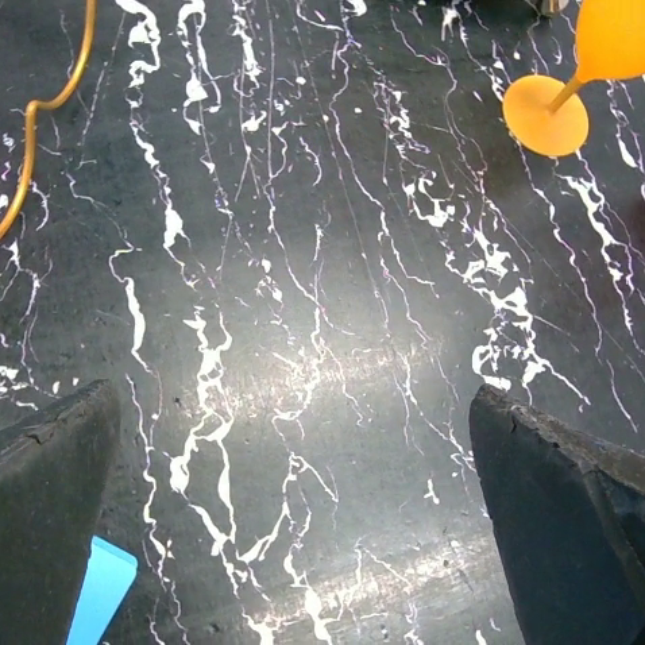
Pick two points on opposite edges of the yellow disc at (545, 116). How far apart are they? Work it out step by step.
Physical size ≈ 7.3 cm
Opposite edges: (514, 84), (577, 148)
Size in the image = √((577 − 514)² + (148 − 84)²) = 90 px
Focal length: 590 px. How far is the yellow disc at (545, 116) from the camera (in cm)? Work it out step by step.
Depth = focal length × physical size ÷ size in the image = 590 × 7.3 ÷ 90 = 47.9 cm
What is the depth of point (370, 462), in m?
0.375
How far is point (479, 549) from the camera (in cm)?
37.1
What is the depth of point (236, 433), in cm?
36.6
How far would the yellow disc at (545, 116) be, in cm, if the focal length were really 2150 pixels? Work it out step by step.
Depth = focal length × physical size ÷ size in the image = 2150 × 7.3 ÷ 90 = 174.4 cm
